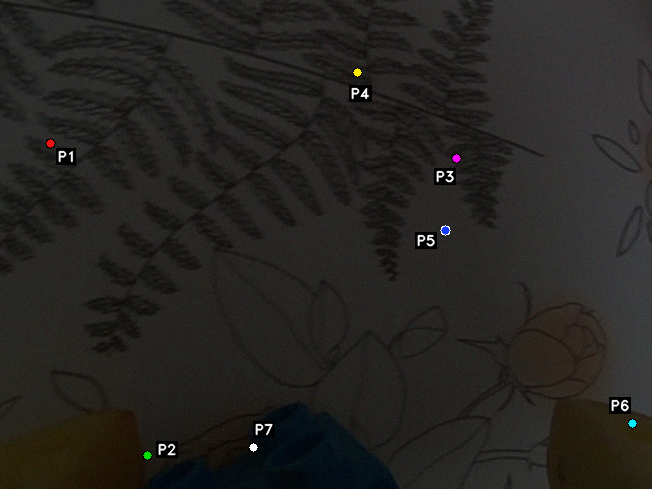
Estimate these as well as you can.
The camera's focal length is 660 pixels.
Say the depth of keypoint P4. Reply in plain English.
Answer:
Keypoint P4 has a depth from the camera of 10.9 cm.
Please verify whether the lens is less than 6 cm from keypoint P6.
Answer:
no
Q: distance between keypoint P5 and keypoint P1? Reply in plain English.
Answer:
The distance from keypoint P5 to keypoint P1 is 6.4 cm.
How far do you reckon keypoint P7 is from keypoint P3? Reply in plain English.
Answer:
The 3D distance between keypoint P7 and keypoint P3 comes to 5.6 cm.
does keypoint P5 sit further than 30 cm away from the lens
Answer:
no
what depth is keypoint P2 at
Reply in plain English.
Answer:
Keypoint P2 has a depth from the camera of 10.0 cm.
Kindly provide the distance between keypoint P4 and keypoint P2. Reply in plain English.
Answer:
The actual distance between keypoint P4 and keypoint P2 is close to 6.8 cm.
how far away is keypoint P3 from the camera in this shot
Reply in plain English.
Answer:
In this image, the depth of keypoint P3 is roughly 11.2 cm.
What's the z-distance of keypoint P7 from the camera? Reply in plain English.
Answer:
Looking through the camera, keypoint P7 is about 9.7 cm away.
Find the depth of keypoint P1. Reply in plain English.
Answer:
In camera coordinates, keypoint P1 has a depth of 9.8 cm.
